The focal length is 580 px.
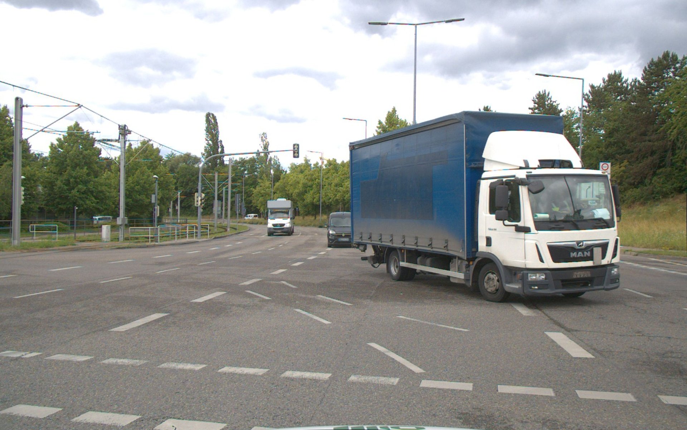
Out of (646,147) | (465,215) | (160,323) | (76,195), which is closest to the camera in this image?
(160,323)

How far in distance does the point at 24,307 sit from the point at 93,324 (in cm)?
277

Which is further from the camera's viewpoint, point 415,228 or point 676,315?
point 415,228

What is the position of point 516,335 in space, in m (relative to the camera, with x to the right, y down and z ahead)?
(2.29, 1.61, 7.90)

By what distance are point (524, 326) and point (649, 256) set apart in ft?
60.8

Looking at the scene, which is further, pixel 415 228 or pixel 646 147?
pixel 646 147

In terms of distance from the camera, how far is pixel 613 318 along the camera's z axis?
9323mm

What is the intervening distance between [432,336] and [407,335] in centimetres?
41

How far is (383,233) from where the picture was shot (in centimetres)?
1545

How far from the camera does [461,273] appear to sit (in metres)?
12.2

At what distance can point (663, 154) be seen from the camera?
55542 millimetres

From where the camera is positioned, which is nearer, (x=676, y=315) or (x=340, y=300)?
(x=676, y=315)

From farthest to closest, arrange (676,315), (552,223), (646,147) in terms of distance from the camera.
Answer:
(646,147)
(552,223)
(676,315)

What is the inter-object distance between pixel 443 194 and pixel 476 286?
2.04 metres

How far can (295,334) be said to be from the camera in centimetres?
796

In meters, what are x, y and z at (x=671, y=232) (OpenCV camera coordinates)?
(16.33, 1.00, 29.23)

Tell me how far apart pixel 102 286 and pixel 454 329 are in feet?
30.4

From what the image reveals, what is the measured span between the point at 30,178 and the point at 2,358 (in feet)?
178

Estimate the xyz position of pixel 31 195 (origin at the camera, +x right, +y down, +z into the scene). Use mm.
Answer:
(-30890, -1462, 56118)

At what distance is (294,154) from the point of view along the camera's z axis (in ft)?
138

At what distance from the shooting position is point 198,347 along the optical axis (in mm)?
7119

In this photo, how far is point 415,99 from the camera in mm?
30217

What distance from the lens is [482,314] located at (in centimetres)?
963
